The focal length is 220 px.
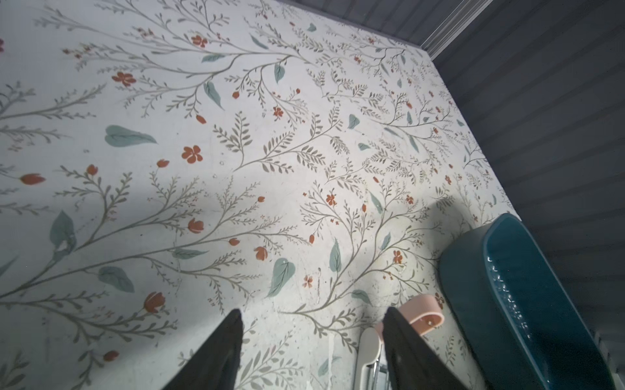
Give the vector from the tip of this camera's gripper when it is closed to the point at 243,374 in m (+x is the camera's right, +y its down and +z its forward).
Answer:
(-0.048, 0.068, 0.060)

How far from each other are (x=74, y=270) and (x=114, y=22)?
20.4cm

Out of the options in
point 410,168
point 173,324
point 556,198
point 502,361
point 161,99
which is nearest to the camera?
point 173,324

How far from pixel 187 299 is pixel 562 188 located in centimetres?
69.9

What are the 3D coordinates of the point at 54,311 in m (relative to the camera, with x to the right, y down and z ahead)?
(-0.146, 0.062, 0.124)

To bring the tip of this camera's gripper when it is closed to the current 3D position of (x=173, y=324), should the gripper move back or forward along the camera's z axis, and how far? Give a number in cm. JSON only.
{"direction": "forward", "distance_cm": 5.2}

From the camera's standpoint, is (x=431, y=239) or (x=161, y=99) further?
(x=431, y=239)

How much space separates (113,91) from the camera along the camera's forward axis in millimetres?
179

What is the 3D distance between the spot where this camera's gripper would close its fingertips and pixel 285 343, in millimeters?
102

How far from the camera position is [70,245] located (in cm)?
13.6

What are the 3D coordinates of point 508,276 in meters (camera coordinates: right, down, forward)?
(0.303, 0.119, 0.340)

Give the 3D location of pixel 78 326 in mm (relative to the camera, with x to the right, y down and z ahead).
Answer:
(-135, 71, 126)

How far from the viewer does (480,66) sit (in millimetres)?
548

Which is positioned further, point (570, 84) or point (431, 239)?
point (570, 84)

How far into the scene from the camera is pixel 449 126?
478mm

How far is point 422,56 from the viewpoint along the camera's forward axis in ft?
1.812

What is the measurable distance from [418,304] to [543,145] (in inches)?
21.84

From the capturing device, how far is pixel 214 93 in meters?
0.224

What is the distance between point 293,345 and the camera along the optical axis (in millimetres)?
177

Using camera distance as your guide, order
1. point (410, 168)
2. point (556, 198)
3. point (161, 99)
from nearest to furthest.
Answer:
point (161, 99) < point (410, 168) < point (556, 198)

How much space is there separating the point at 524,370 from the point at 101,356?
0.347 m

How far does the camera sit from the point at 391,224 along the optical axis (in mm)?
281

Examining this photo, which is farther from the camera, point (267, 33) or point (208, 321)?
point (267, 33)

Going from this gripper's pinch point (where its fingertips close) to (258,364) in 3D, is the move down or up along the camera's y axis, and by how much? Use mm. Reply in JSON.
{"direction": "down", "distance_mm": 66}

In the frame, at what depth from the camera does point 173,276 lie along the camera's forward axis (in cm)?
15.5

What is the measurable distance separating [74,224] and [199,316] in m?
0.097

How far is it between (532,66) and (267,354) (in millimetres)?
706
